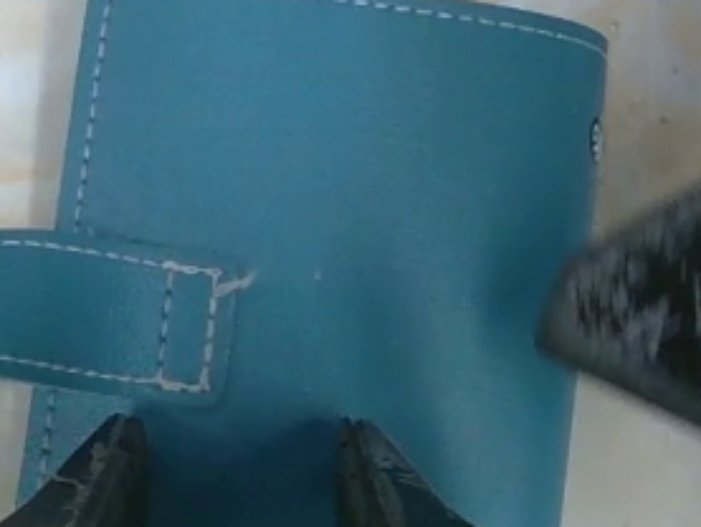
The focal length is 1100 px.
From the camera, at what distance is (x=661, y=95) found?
0.20m

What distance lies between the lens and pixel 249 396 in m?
0.15

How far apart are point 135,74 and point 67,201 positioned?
2.0cm

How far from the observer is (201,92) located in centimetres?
15.4

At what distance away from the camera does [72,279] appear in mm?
144

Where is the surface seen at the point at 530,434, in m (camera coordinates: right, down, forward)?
(0.025, 0.024, 0.157)

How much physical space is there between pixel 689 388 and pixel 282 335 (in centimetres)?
5.7

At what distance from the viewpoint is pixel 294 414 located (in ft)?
0.50

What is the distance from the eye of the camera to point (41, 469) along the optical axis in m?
0.15

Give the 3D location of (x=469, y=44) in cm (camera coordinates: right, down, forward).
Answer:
(1.6, -3.1, 15.8)

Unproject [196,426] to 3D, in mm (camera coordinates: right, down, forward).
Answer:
(-22, 23, 149)

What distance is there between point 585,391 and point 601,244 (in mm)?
63

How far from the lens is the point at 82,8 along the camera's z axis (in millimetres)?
169

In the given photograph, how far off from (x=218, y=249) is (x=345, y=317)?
0.02 meters

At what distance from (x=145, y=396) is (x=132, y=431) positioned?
0.041ft

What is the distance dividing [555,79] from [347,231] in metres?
0.04

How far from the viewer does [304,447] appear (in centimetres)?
15.1

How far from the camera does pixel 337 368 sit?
0.500 ft
